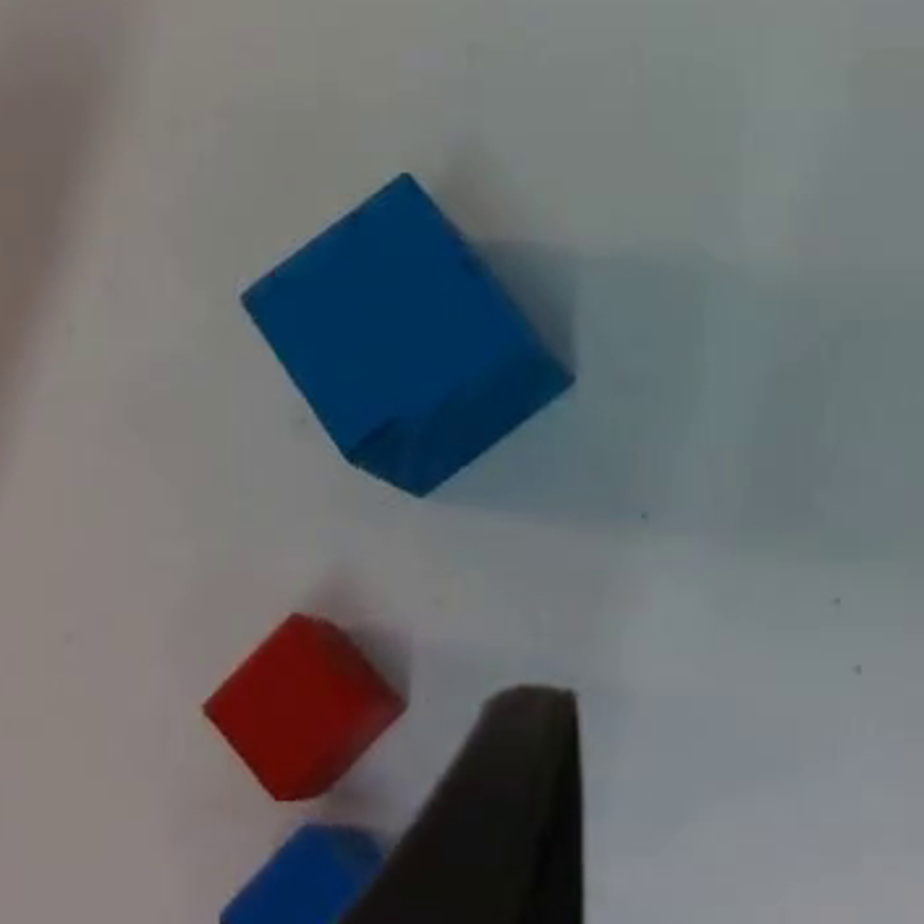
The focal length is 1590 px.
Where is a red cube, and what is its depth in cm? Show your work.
Pixel: (304, 705)
Edges: (247, 763), (358, 652)
Span in the image = √((358 − 247)² + (763 − 652)²) = 157 px
Actual span ≈ 3.4 cm
Distance = focal length × actual span ÷ span in the image = 1590 × 3.4 ÷ 157 = 34.4 cm
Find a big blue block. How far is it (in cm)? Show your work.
Pixel: (409, 352)
Edges: (320, 234), (483, 449)
Span in the image = √((483 − 320)² + (449 − 234)²) = 270 px
Actual span ≈ 6.5 cm
Distance = focal length × actual span ÷ span in the image = 1590 × 6.5 ÷ 270 = 38.3 cm
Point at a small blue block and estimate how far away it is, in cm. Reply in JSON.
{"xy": [318, 875], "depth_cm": 34.9}
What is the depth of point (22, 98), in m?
0.457
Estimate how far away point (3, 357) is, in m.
0.434
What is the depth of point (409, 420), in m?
0.351
